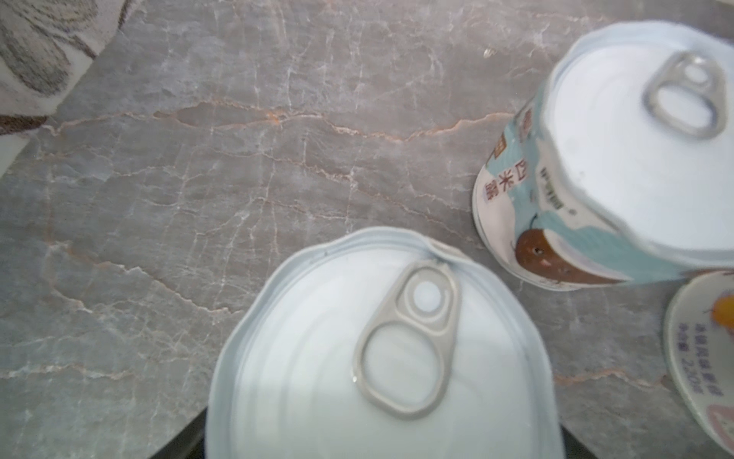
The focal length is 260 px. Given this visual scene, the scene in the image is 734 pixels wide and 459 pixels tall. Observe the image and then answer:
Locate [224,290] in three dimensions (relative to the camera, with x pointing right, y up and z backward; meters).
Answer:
(-0.071, -0.029, -0.121)

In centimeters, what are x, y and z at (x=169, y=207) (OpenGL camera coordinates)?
(-10.7, 0.9, -13.3)

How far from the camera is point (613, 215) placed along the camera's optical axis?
6.8 centimetres

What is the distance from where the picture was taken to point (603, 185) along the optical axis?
0.231ft

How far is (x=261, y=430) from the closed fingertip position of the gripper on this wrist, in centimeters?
4.7

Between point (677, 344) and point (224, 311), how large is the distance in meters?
0.202

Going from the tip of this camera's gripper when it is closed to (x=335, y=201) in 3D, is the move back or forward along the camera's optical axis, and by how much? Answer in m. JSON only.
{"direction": "forward", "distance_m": 0.039}

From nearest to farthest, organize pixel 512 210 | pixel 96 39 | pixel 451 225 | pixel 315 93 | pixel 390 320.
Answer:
pixel 390 320 → pixel 512 210 → pixel 451 225 → pixel 315 93 → pixel 96 39

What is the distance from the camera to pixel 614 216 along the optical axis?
0.068 m

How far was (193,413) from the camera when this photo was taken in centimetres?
10.8

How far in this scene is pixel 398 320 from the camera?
62mm

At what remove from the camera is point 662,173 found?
71 mm

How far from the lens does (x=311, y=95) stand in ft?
0.495

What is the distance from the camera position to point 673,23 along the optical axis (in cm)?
16.7

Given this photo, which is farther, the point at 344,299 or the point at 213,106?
the point at 213,106

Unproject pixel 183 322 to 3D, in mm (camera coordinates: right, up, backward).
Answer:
(-89, -42, -118)

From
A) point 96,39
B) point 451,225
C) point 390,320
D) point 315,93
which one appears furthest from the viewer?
point 96,39

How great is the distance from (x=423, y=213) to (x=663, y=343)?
12.0cm

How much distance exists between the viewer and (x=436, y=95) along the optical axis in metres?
0.150

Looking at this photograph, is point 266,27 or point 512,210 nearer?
point 512,210

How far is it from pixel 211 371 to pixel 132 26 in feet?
0.682

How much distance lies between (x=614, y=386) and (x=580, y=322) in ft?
0.085

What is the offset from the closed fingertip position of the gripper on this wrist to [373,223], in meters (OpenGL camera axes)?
(0.000, 0.052, -0.035)

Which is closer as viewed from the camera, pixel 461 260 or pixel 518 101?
pixel 461 260

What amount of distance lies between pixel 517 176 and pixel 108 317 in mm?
192

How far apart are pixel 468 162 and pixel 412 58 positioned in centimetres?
7.3

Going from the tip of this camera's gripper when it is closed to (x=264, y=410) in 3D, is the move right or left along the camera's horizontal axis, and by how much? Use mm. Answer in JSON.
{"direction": "left", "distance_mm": 23}
